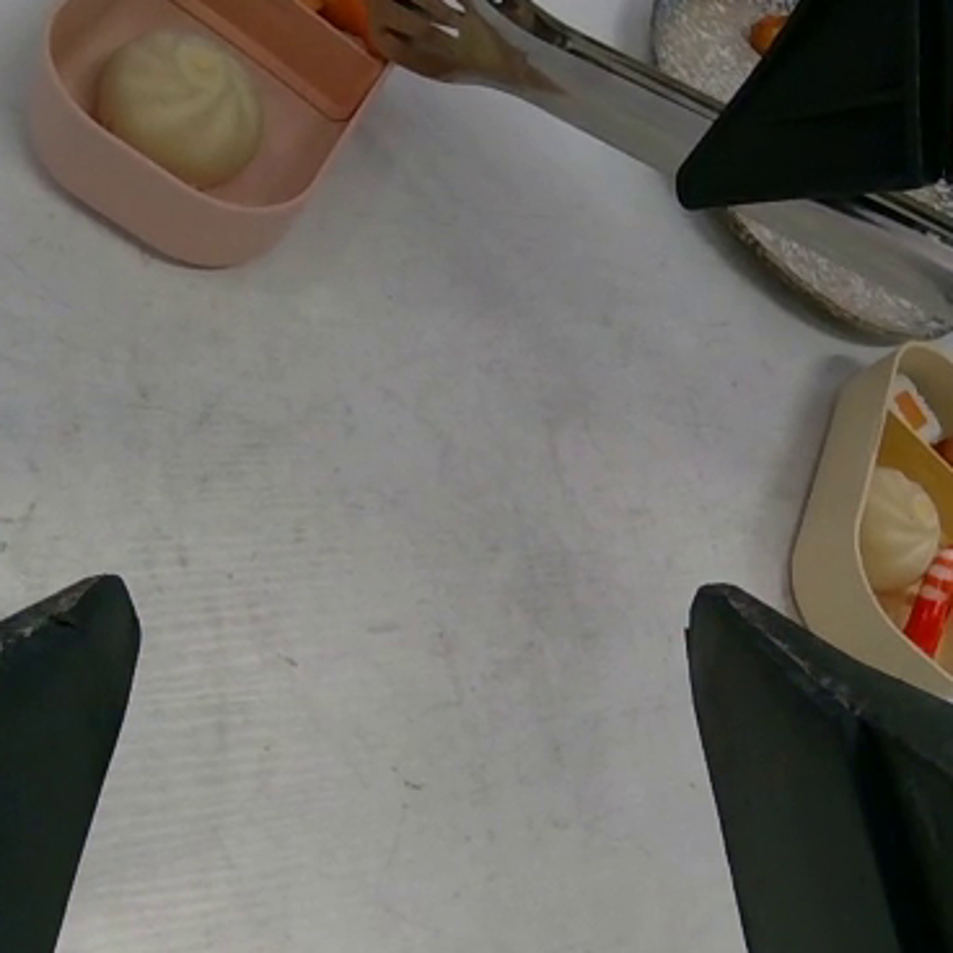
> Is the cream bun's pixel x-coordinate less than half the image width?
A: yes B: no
A
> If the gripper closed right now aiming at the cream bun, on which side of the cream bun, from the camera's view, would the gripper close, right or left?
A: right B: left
A
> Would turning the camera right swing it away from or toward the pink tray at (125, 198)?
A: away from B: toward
A
